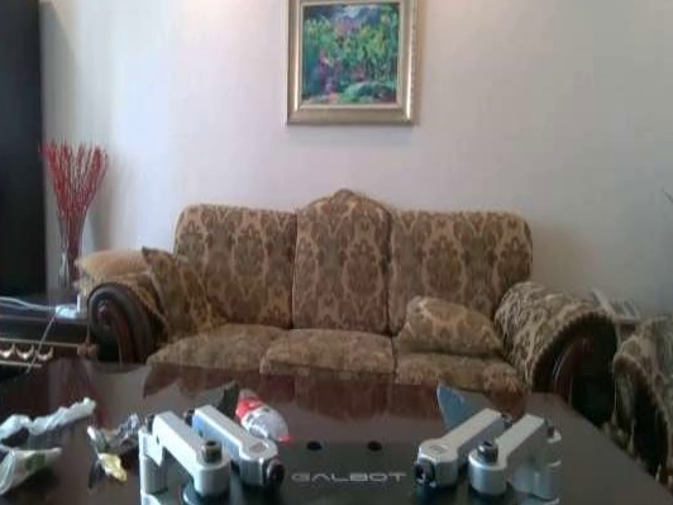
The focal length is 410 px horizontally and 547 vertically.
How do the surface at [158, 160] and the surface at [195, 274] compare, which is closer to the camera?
The closer one is the surface at [195, 274].

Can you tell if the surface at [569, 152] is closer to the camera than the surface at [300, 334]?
no

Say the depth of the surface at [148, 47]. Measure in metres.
Depth: 2.72 m.

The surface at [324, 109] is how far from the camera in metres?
The camera is 2.60 m from the surface at [324, 109].

